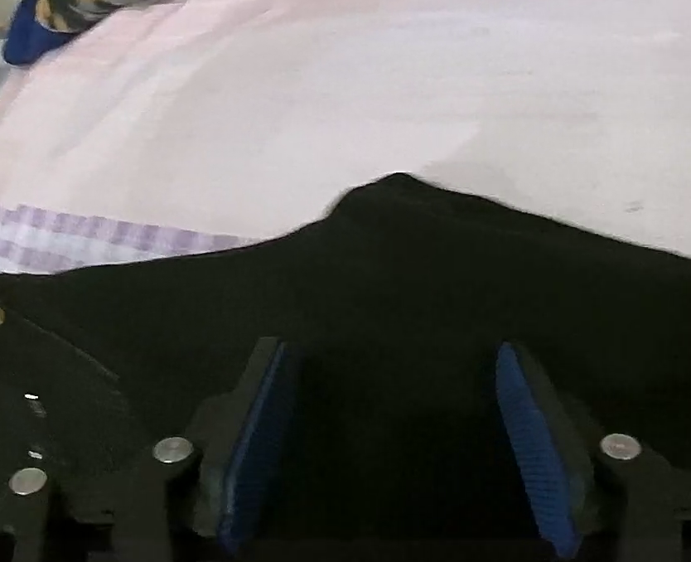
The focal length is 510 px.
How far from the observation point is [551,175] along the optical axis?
14.1 cm

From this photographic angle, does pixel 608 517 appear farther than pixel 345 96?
No

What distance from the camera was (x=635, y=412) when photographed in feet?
0.364

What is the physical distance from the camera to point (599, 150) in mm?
135

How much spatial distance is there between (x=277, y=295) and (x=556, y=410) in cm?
9.9

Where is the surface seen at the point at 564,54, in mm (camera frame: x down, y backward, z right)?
(-77, -152, 76)

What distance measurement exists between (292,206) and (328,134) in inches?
1.25

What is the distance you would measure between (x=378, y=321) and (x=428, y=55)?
107mm

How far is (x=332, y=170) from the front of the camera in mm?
180

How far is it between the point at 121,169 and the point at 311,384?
7.06 inches

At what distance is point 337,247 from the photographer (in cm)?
15.9

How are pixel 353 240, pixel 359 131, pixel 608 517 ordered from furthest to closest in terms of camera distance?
pixel 359 131, pixel 353 240, pixel 608 517

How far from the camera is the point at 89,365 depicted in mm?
187

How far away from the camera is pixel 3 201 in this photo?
0.322 m

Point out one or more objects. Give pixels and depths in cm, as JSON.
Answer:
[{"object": "black pants", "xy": [642, 321], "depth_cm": 11.7}]

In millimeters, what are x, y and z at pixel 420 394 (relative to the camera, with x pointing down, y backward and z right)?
(30, -128, 19)

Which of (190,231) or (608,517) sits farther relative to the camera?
(190,231)

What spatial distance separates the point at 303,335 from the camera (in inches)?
5.96
